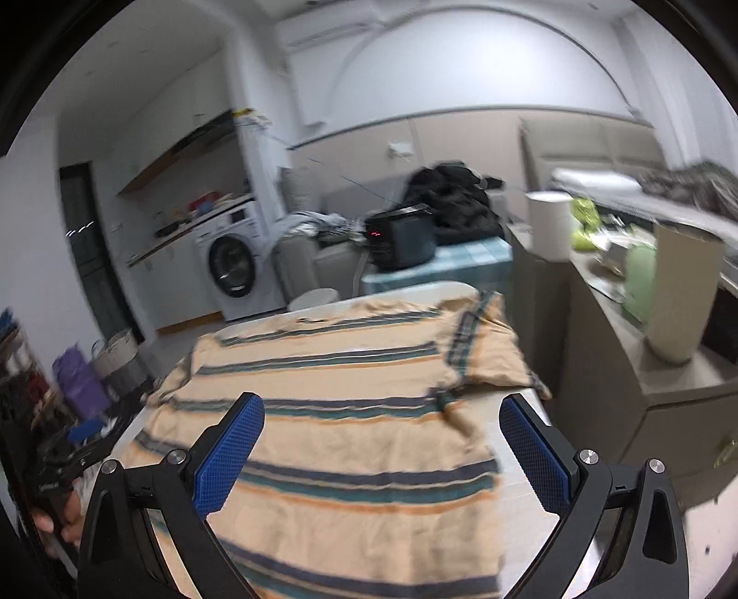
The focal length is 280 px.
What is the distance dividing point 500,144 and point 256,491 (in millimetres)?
2869

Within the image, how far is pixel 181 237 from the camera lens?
1.973m

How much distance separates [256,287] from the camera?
82.08 inches

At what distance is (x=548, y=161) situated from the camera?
203.3 cm

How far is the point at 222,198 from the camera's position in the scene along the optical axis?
190.5 centimetres

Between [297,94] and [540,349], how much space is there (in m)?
2.730

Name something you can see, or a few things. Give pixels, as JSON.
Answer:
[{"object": "grey counter", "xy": [646, 369]}]

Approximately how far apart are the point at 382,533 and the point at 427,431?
0.115m

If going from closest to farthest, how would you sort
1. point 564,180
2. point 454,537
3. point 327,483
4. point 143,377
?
point 454,537
point 327,483
point 143,377
point 564,180

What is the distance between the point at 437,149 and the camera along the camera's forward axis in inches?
85.75

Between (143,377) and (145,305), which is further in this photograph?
(145,305)

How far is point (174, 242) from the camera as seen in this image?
6.553 feet

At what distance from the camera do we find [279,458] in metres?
0.271

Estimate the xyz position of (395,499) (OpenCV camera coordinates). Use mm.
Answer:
(16, 158, 206)

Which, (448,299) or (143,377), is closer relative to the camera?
(448,299)

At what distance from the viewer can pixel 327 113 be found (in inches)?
80.05

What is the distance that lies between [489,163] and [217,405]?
106.21 inches

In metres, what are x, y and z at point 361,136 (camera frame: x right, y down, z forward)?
(-0.140, -1.559, 2.122)
